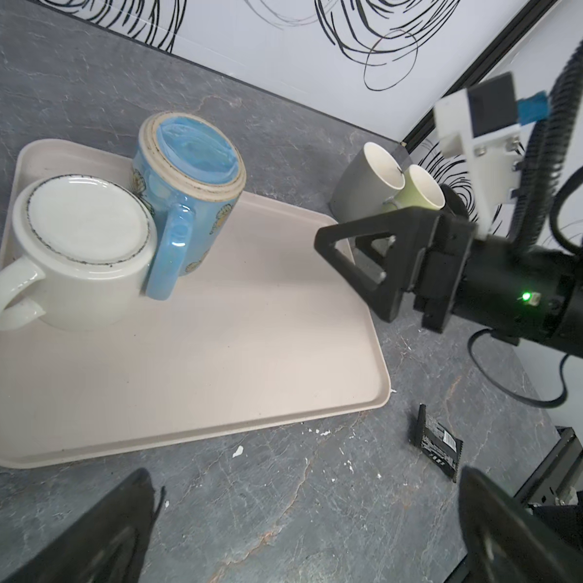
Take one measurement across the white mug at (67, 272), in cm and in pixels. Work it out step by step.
Actual size ≈ 10.7 cm
Opposite edges: (47, 323), (104, 180)
Size in pixels = √((104 − 47)² + (323 − 180)²) = 154 px
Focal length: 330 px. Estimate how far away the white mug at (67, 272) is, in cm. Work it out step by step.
Depth = focal length × actual size ÷ size in pixels = 330 × 10.7 ÷ 154 = 22.9 cm
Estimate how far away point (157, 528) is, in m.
0.23
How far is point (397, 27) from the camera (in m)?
0.62
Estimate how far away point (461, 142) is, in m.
0.21
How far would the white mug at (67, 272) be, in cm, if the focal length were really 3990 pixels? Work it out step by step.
Depth = focal length × actual size ÷ size in pixels = 3990 × 10.7 ÷ 154 = 277.2 cm
